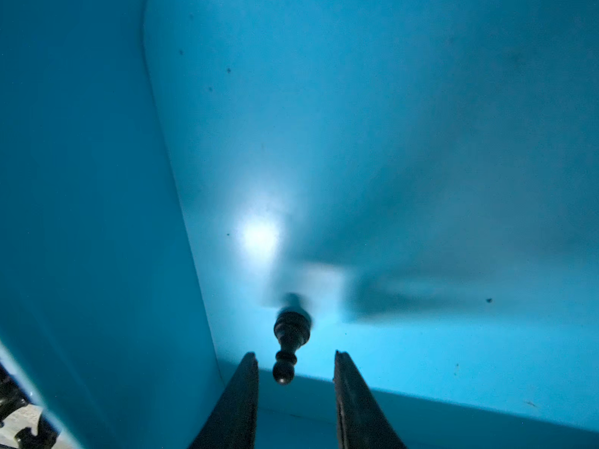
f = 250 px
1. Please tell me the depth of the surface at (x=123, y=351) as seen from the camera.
2.8 inches.
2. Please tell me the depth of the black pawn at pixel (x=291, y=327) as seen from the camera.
4.2 inches.
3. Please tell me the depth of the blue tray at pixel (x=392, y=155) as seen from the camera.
2.9 inches.
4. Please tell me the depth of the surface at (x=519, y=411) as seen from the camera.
4.4 inches.
